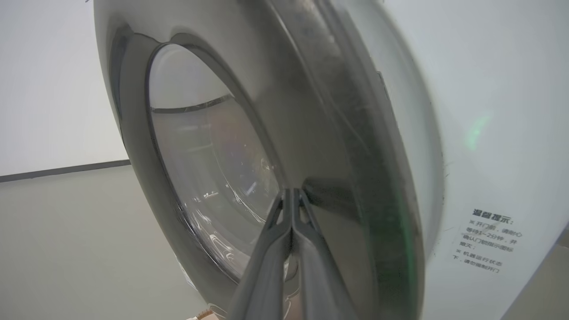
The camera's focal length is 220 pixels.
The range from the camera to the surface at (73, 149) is 43 in.
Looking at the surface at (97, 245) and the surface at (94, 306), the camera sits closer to the surface at (94, 306).
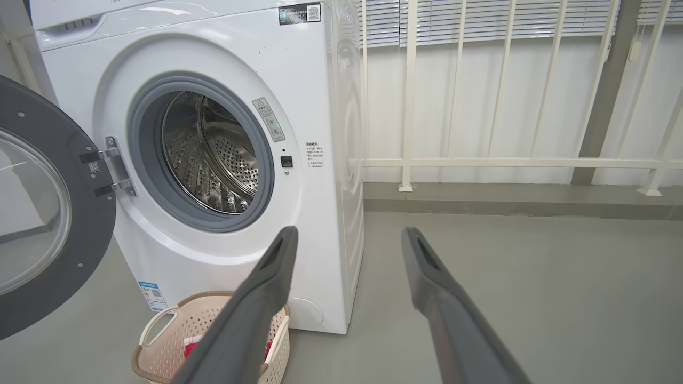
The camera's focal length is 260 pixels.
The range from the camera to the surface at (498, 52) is 41 in.
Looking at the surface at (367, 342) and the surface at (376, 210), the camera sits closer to the surface at (367, 342).
